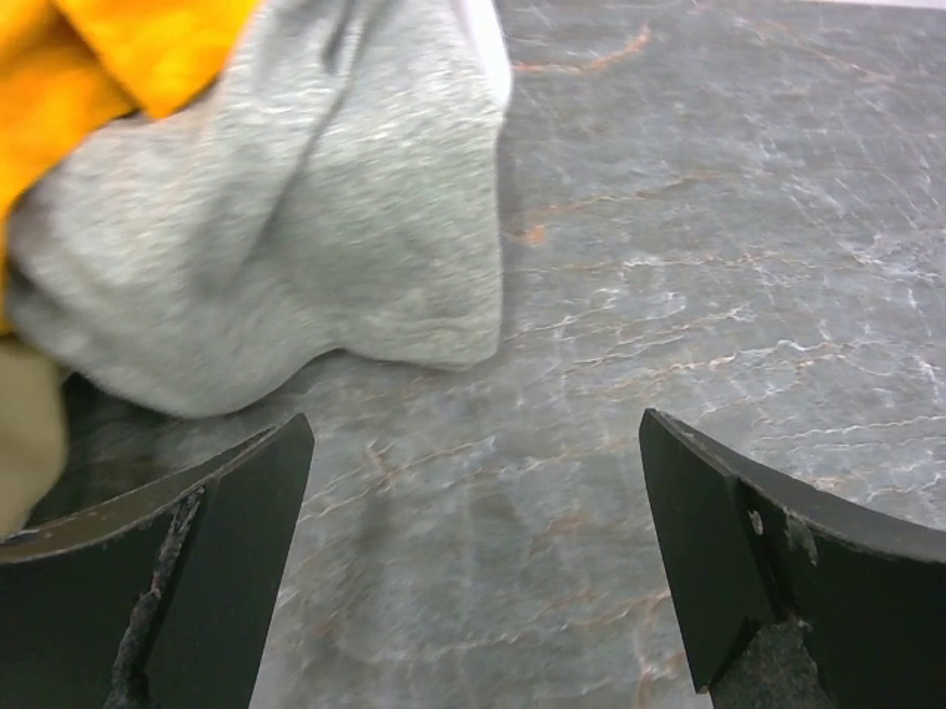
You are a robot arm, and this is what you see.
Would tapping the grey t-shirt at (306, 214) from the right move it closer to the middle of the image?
No.
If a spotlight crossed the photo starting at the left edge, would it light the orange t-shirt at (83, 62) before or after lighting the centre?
Before.
